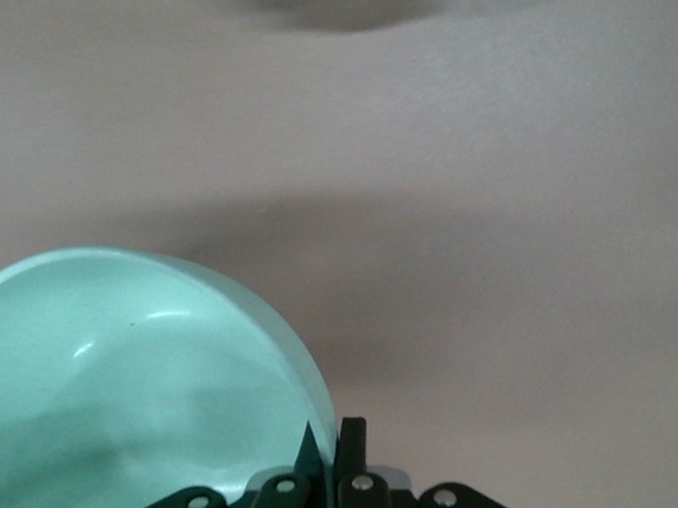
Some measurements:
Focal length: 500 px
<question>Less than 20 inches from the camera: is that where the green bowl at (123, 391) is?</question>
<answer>Yes</answer>
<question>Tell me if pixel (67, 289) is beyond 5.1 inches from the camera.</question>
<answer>Yes</answer>
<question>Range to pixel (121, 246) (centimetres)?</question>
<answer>It's roughly 29.5 centimetres from the lens.</answer>
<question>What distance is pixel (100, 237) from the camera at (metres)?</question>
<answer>That's 0.295 metres.</answer>
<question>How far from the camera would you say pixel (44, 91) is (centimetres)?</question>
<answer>It's roughly 28.1 centimetres from the lens.</answer>
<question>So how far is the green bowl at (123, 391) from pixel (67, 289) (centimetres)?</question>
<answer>approx 4.9 centimetres</answer>
